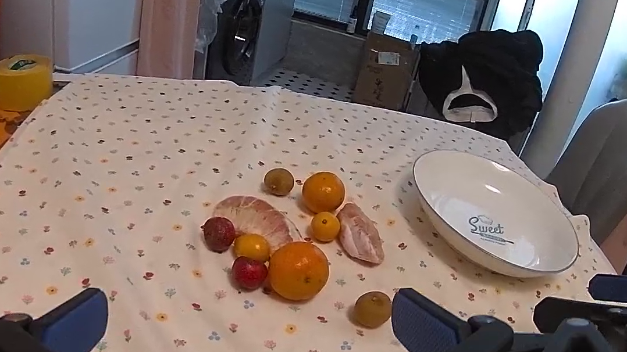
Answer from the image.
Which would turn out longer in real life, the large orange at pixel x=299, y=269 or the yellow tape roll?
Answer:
The yellow tape roll.
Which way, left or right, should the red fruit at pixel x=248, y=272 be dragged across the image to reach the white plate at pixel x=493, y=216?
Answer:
Right.
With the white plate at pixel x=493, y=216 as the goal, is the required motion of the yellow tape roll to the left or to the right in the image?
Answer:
Right.
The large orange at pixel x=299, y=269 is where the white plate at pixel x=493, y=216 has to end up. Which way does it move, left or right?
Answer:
Left.
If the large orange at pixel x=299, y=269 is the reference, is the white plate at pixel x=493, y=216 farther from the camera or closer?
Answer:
Farther.
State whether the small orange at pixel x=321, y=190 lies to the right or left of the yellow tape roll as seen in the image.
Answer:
Right.
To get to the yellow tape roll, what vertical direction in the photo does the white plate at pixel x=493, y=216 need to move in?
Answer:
Up.
